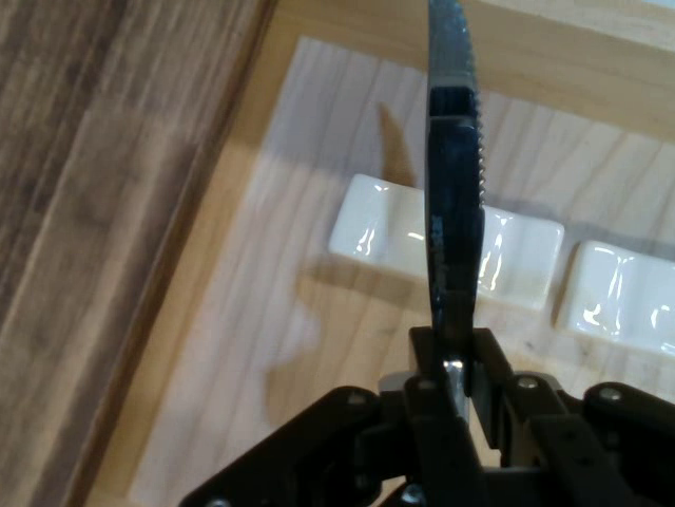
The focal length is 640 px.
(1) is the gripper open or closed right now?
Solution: it's closed around the thing it's holding.
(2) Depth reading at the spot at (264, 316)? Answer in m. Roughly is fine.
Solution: 0.34
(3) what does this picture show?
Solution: a black gripper holding a dark knife-like tool with a serrated edge above glossy white pieces on a pale wooden surface.
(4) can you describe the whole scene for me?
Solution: a black gripper is holding up a dark tool with a serrated edge in front of the camera. behind it, shiny white ceramic-looking pieces sit on a light wooden surface with a raised wooden border. darker brown wood runs along the left side.
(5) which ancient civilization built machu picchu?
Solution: the inca
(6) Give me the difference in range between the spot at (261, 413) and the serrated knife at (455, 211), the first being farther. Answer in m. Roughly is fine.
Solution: 0.18
